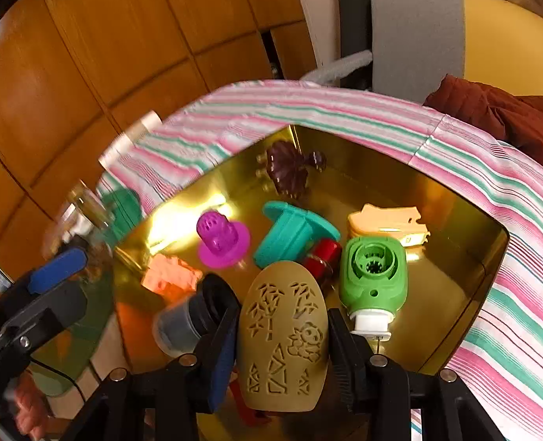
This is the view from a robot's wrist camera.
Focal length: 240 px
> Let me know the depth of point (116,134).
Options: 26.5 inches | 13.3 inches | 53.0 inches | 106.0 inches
26.5 inches
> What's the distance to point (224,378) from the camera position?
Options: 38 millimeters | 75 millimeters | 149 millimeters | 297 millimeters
75 millimeters
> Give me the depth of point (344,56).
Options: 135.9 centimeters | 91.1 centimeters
91.1 centimeters
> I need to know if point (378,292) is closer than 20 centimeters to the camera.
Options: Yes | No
Yes
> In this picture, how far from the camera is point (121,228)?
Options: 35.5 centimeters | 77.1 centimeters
35.5 centimeters
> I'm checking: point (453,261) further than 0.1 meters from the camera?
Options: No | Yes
Yes
